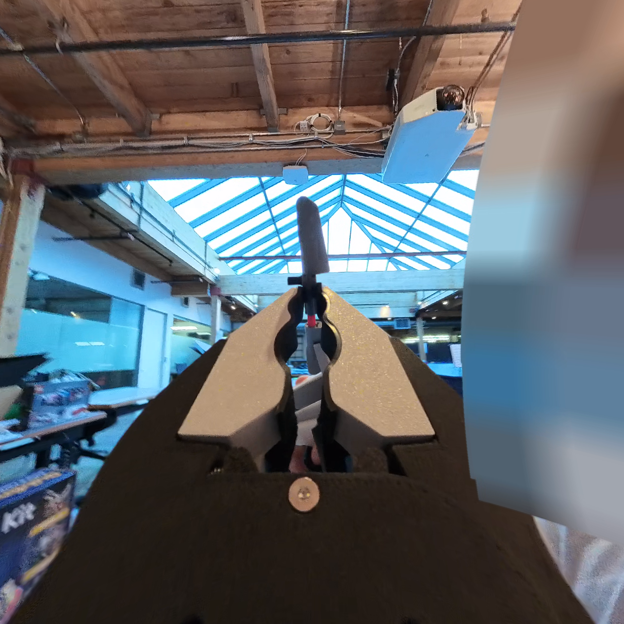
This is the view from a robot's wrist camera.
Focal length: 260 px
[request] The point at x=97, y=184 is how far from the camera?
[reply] About 291cm.
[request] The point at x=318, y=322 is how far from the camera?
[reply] About 16cm.
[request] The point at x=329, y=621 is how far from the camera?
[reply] About 4cm.
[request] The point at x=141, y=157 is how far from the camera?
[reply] About 251cm.
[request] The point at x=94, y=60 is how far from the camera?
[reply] About 191cm.
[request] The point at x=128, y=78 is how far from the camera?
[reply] About 225cm.
